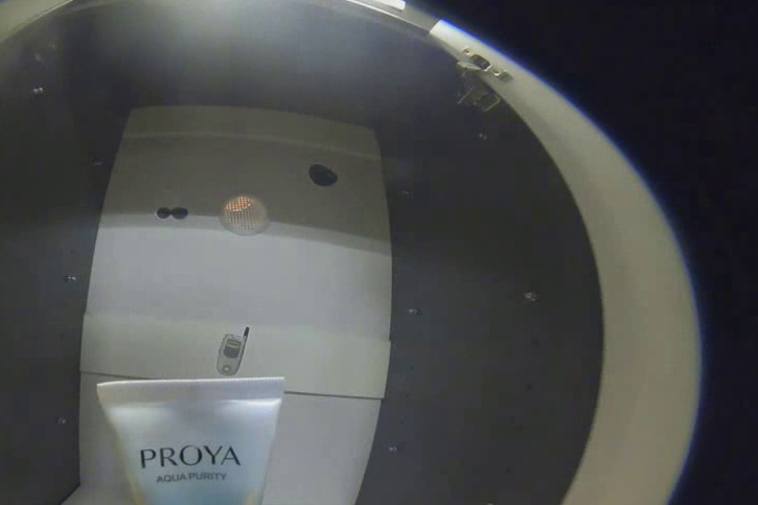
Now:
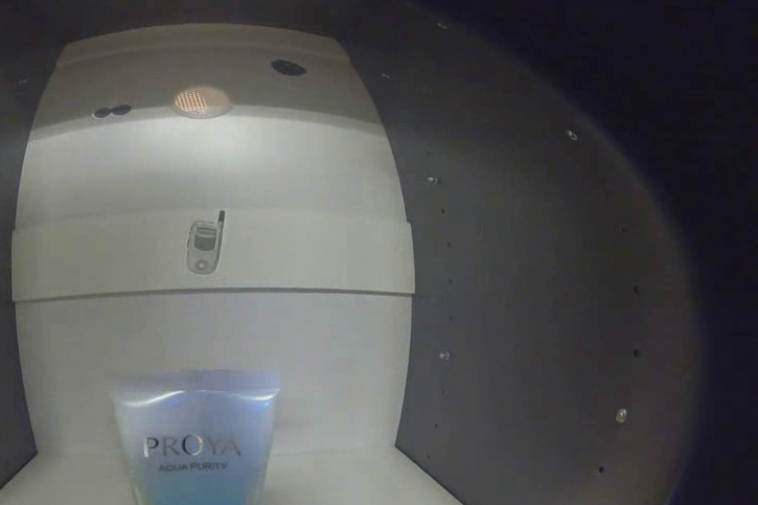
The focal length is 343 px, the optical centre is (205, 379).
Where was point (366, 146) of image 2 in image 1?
[372, 267]
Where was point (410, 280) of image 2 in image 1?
[381, 388]
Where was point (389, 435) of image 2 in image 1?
[350, 499]
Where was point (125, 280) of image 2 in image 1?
[170, 371]
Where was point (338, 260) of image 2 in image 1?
[327, 370]
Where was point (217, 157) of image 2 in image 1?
[251, 276]
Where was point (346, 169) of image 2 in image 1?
[350, 292]
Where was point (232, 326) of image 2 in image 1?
hidden
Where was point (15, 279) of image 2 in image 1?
[82, 353]
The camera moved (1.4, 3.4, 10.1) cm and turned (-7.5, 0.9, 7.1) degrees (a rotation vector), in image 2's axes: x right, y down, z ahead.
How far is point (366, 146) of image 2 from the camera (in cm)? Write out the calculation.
Same point in image 1: (372, 267)
Lens distortion: too large to triangulate
Depth ~ 21.3 cm
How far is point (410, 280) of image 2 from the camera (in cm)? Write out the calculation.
Same point in image 1: (381, 388)
Lens distortion: too large to triangulate
Depth ~ 23.8 cm
